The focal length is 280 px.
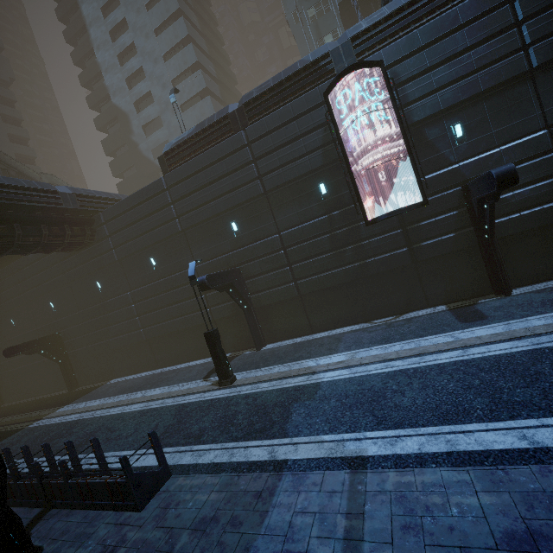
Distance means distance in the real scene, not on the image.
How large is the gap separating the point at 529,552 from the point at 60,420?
19.9 metres

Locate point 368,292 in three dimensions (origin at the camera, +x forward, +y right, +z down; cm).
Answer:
(1423, 473, 82)

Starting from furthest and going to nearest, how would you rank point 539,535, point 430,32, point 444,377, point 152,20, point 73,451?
1. point 152,20
2. point 430,32
3. point 73,451
4. point 444,377
5. point 539,535

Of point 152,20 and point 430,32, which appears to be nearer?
point 430,32

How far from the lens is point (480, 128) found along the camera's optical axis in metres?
11.7

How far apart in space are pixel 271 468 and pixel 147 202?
17.1 metres

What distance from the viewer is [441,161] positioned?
1233 centimetres

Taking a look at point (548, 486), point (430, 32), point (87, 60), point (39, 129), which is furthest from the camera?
point (39, 129)

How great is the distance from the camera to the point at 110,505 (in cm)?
649

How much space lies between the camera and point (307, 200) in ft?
48.0

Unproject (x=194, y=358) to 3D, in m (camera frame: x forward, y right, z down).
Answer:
(18.75, -5.54, 5.54)

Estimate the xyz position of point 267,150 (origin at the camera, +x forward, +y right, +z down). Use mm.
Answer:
(14766, -484, -6714)

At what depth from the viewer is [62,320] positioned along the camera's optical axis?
22.7 m

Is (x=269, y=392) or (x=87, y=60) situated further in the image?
(x=87, y=60)

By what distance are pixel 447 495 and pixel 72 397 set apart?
954 inches

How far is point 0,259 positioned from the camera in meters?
22.5

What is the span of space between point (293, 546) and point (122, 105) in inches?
1748

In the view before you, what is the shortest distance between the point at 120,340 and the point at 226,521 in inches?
743

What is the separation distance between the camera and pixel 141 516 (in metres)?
6.01

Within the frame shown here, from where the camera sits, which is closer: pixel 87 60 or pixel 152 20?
pixel 152 20

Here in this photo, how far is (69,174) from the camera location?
67312 mm

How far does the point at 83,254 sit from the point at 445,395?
77.8 ft

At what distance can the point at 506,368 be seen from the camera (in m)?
6.83
